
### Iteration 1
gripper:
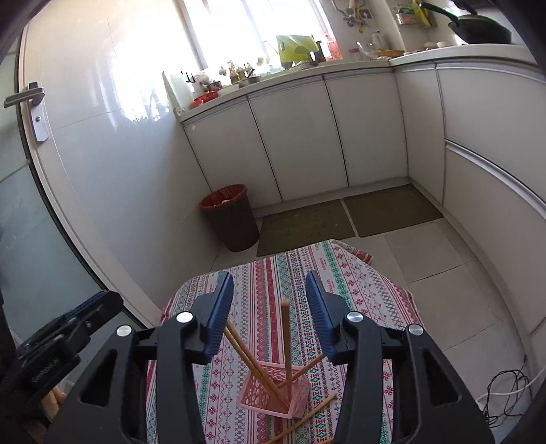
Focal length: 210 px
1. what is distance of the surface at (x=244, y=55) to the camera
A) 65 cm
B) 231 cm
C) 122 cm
C) 122 cm
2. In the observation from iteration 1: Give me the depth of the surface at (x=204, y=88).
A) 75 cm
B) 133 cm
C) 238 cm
B) 133 cm

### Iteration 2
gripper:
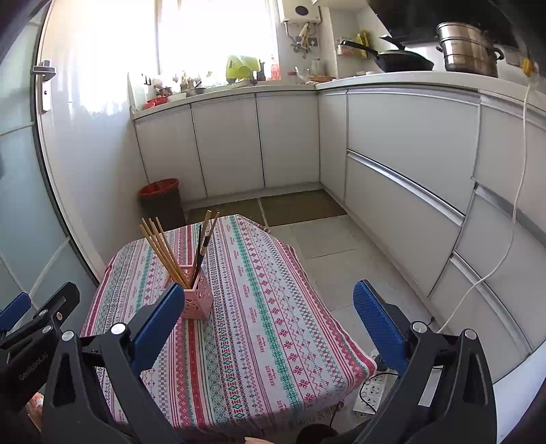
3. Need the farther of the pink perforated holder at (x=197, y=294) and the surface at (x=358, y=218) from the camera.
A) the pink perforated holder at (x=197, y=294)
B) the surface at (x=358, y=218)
B) the surface at (x=358, y=218)
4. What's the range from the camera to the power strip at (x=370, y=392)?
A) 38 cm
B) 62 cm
A) 38 cm
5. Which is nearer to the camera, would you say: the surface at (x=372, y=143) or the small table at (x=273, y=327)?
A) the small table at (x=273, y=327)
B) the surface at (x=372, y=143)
A) the small table at (x=273, y=327)
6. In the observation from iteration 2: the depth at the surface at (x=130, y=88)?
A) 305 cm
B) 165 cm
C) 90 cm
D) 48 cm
C) 90 cm
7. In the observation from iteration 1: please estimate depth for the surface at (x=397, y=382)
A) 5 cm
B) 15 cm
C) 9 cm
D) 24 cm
A) 5 cm
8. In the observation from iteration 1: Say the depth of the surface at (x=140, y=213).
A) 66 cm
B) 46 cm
A) 66 cm
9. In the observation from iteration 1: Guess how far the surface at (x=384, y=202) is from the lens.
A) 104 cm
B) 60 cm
A) 104 cm
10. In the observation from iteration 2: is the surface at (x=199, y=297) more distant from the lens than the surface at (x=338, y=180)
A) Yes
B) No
B) No
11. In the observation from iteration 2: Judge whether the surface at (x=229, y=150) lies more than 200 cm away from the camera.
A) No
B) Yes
A) No
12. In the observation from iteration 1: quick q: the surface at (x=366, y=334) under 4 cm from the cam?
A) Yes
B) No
B) No
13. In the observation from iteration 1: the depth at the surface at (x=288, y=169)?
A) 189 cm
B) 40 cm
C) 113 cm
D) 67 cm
C) 113 cm
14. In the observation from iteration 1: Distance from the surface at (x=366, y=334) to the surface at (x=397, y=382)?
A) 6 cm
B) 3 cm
B) 3 cm
